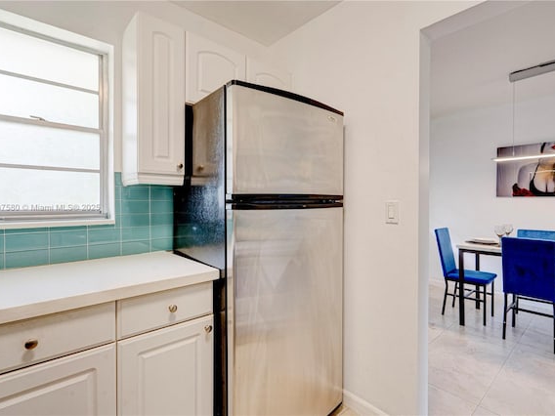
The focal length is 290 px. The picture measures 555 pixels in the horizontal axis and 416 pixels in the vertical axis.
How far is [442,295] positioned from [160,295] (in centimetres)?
384

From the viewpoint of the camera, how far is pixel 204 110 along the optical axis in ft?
4.87

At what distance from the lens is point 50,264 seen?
151 centimetres

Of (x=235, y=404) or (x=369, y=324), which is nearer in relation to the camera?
(x=235, y=404)

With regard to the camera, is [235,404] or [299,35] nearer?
[235,404]

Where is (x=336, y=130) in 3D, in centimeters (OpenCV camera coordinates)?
(34, -44, 164)

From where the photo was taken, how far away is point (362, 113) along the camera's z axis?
1682mm

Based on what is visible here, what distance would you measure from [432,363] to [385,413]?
90 centimetres

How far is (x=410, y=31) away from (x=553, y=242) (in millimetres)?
2183

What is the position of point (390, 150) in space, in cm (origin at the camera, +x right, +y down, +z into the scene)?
(61, -31, 155)

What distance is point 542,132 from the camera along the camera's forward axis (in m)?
3.32

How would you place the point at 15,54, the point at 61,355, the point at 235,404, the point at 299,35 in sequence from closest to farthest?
the point at 61,355 < the point at 235,404 < the point at 15,54 < the point at 299,35

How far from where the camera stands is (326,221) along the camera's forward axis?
1.60 m

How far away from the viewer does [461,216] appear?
4.01m

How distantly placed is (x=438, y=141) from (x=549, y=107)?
128cm

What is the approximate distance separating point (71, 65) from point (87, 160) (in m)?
0.53

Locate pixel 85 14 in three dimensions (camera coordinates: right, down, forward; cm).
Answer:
(-103, -104, 160)

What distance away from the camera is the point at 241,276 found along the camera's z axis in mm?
1280

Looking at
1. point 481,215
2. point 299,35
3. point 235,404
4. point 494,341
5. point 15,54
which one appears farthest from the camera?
point 481,215

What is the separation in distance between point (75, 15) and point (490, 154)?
4456mm

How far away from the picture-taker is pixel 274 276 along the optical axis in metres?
1.36

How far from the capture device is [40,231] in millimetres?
1500

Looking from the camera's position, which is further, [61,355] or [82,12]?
[82,12]
